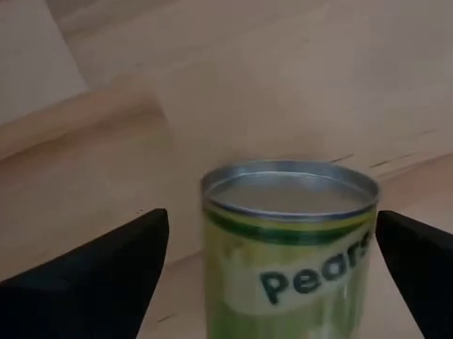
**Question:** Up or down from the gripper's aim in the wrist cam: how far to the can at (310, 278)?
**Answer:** down 1.0 cm

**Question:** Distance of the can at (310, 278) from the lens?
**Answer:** 9.7 cm

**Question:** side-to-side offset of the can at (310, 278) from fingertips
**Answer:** right 0.9 cm

